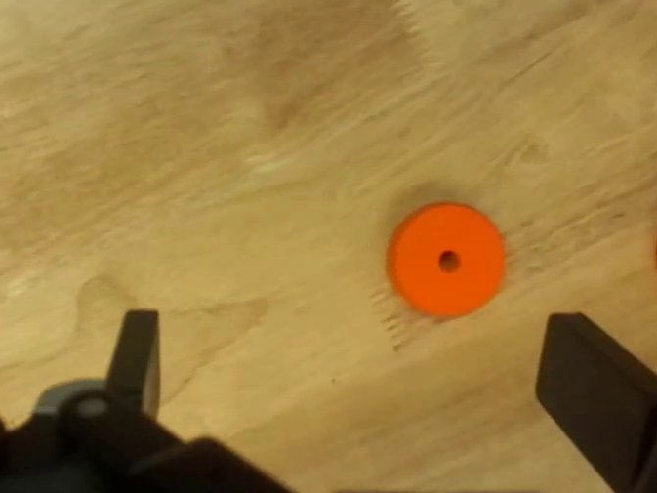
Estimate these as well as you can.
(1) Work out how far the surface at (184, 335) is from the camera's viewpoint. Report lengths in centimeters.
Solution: 24.3
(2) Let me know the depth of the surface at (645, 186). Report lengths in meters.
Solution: 0.262
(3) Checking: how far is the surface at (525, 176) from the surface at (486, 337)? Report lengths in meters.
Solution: 0.056
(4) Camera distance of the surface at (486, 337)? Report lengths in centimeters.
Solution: 25.7
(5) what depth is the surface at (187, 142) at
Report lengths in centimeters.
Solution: 24.1
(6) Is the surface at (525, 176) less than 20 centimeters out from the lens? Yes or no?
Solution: No.
